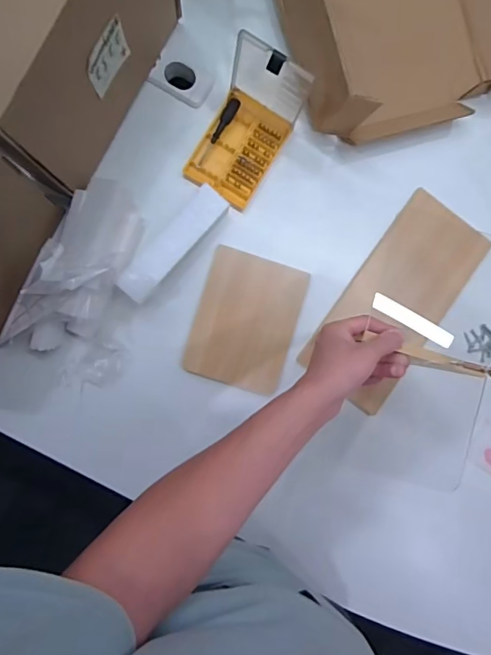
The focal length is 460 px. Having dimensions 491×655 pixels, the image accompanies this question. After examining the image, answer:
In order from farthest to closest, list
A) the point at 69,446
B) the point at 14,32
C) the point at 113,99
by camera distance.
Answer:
the point at 69,446
the point at 113,99
the point at 14,32

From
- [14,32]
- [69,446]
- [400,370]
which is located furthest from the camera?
[69,446]

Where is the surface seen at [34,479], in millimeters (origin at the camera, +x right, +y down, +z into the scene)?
(-745, 537, 1638)

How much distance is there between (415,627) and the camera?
29.37 inches

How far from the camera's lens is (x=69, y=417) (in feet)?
2.313

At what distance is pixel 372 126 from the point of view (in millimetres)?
719

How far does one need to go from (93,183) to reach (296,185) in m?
0.312

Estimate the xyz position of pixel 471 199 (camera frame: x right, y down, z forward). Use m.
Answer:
(0.372, -0.210, 0.758)

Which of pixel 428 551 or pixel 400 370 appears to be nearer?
pixel 400 370

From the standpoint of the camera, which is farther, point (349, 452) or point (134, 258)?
point (349, 452)

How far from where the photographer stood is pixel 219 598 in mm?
413

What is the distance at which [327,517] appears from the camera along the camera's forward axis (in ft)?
2.464

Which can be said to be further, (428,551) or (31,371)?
(428,551)

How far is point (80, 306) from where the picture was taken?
0.641 meters

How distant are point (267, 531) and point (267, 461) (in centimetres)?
38.2

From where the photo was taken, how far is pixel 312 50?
65.7 cm

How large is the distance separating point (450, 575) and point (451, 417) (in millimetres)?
259

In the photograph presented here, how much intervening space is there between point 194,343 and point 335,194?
331mm

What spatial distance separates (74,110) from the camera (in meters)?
0.549

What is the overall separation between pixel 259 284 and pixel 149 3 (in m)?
0.400

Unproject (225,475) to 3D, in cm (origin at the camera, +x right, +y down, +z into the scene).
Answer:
(-1.7, 12.6, 39.6)

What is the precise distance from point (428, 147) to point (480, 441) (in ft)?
1.590

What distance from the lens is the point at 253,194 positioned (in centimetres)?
72.6
